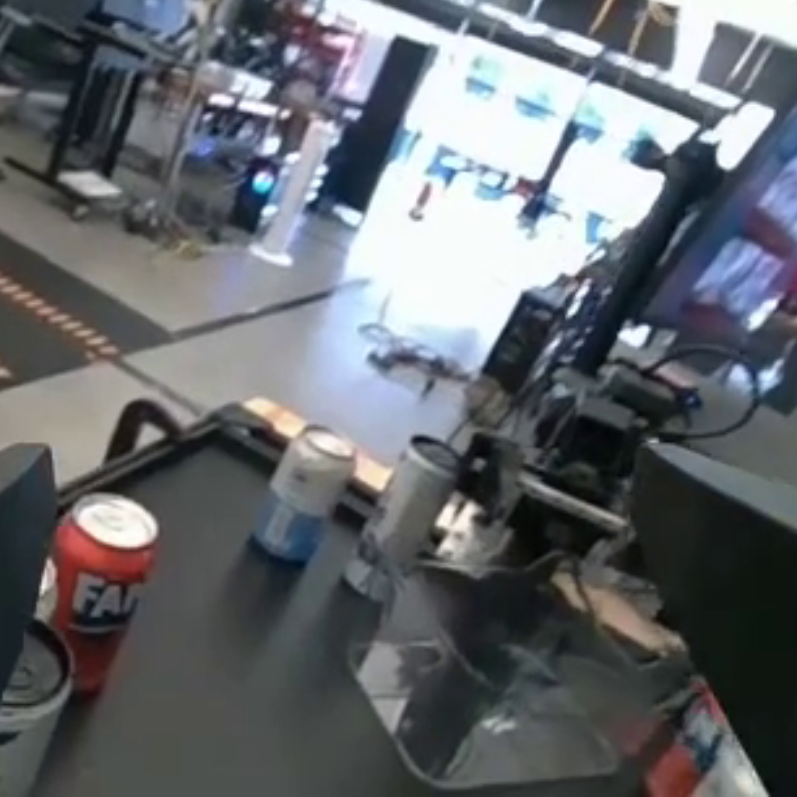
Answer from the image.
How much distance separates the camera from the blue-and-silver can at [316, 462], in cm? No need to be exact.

Approximately 77cm.

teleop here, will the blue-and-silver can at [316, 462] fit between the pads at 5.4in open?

yep

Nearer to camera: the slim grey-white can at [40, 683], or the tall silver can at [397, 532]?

The slim grey-white can is nearer the lens.

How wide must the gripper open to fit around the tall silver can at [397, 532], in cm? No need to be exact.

About 6cm across.

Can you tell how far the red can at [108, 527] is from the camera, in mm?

The red can at [108, 527] sits about 530mm away.

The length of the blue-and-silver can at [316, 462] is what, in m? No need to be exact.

It measures roughly 0.13m.

